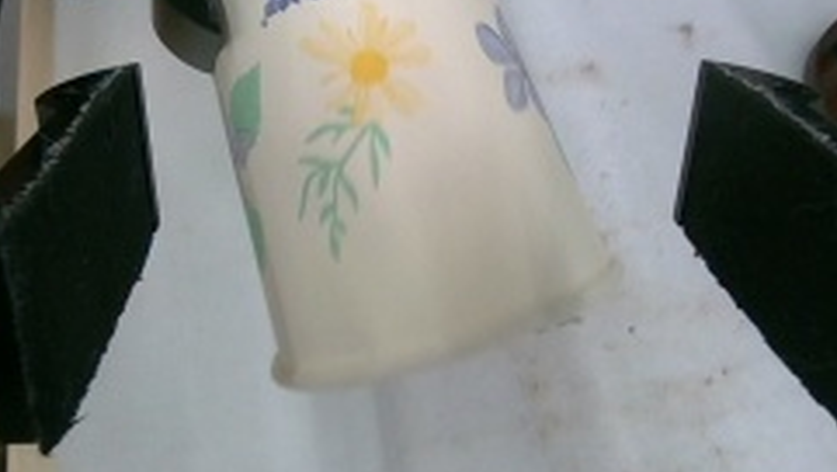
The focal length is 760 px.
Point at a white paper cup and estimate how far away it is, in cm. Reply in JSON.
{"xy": [425, 237], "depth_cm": 11.5}
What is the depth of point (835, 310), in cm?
7.8
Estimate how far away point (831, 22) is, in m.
0.323
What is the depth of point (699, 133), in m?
0.106
